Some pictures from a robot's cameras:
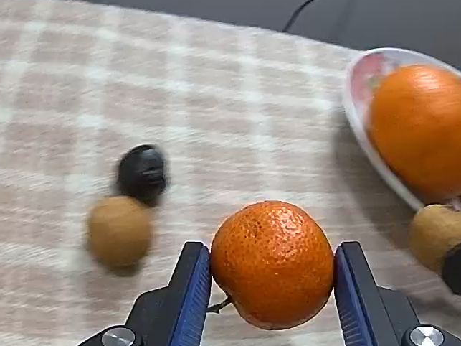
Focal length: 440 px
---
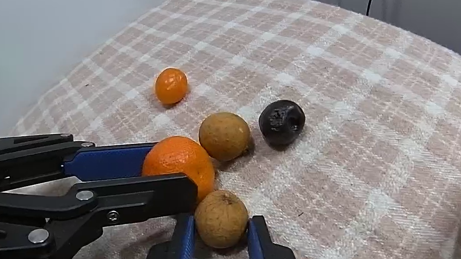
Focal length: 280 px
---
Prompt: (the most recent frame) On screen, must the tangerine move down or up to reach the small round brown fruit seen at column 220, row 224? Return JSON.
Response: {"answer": "down"}

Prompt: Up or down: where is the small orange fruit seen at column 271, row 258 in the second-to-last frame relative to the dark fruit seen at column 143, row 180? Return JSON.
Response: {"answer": "down"}

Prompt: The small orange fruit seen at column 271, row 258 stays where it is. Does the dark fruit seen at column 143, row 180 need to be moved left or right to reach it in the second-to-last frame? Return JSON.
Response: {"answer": "right"}

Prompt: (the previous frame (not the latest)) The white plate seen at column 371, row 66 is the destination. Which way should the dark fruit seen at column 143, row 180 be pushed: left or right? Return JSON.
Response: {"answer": "right"}

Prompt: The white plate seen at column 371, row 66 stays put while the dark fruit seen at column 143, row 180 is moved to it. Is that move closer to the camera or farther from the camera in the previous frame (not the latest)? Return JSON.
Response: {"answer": "farther"}

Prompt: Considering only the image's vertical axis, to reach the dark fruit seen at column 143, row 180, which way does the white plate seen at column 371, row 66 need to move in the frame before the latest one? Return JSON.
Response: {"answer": "down"}

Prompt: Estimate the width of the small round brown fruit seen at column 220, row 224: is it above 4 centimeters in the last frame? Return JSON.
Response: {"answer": false}

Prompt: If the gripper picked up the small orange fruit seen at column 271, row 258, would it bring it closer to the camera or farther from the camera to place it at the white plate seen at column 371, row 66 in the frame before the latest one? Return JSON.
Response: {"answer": "farther"}

